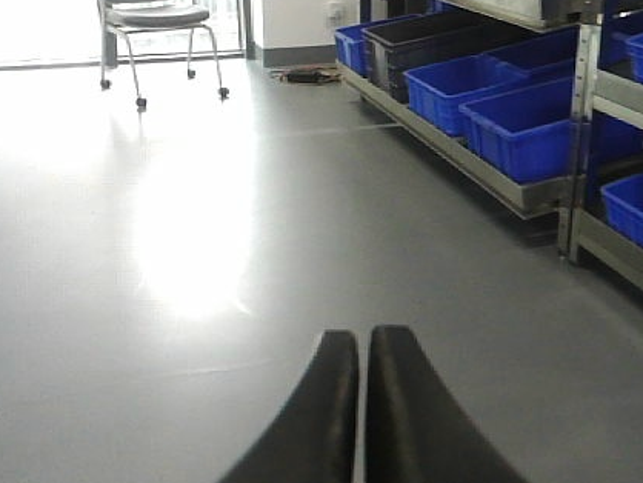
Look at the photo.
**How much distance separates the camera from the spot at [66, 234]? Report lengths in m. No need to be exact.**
2.51 metres.

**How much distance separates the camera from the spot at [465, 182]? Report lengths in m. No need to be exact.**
2.76 metres.

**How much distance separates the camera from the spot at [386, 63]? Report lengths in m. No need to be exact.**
3.01 metres.

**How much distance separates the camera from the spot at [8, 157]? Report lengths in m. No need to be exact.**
3.20 metres.

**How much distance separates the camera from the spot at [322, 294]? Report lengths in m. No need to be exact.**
2.09 metres.

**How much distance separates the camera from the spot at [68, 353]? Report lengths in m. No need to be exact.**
1.90 metres.

